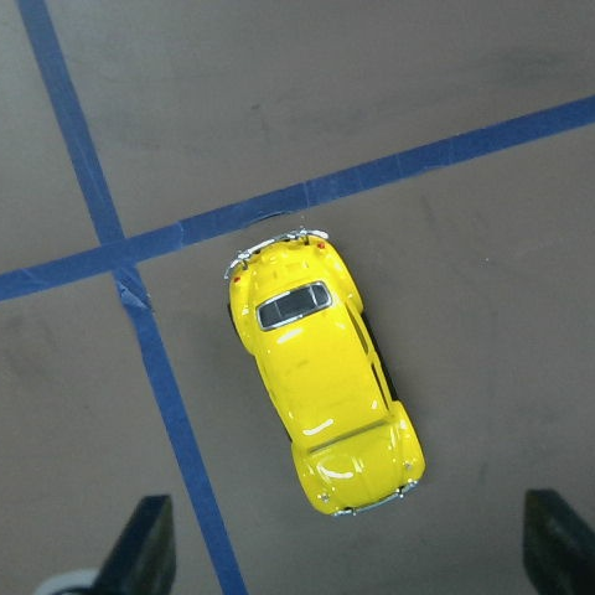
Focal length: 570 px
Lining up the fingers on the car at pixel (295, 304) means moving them 1.5 centimeters to the left and 5.3 centimeters up.
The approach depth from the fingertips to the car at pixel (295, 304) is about 4.4 centimeters.
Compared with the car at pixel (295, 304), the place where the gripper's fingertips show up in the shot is lower.
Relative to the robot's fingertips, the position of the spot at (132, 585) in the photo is lower.
